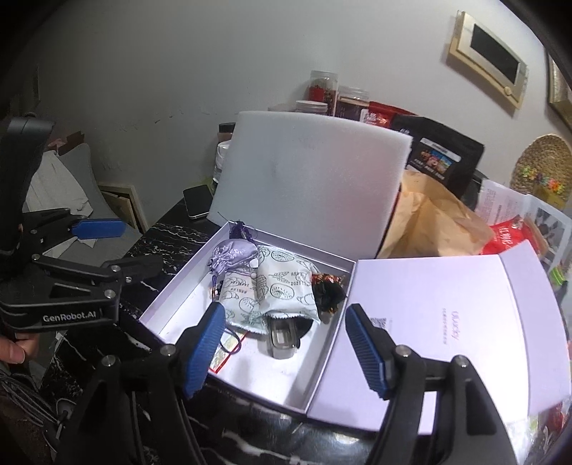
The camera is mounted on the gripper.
For this image, determine the depth of point (117, 331). Report lengths in cm. Round it. Just the number. Answer: 24
the depth at point (133, 357)? Report lengths in cm. Round it. Just the number. Answer: 22
Point (187, 77) or point (423, 269): which one is nearer the camera? Answer: point (423, 269)
How distant is point (133, 357) from point (423, 269)? Report lengths in cm. Round it. Just the number. Answer: 40
